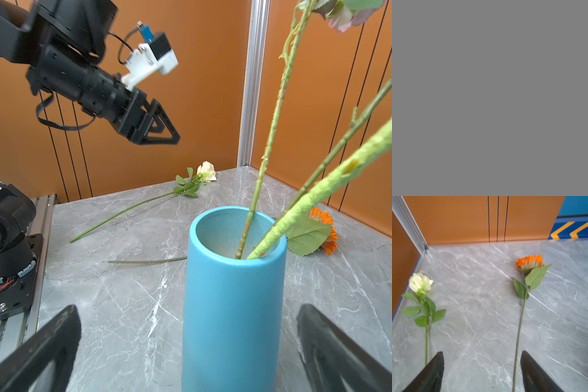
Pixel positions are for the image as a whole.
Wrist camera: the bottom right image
What's the depth of the orange sunflower at pixel x=534, y=276 in this frame? I need it in inches. No need to be exact.
Answer: 14
What's the depth of the cream rose at pixel x=428, y=308 in this frame? I need it in inches. No need to be exact.
Answer: 14
quick check: the orange sunflower at pixel x=534, y=276 left or right of the tool tip
Answer: right
What's the left-right separation from the fingertips to the cream rose at pixel x=428, y=308? I need it in inches. No need to be exact.
Answer: left: 7
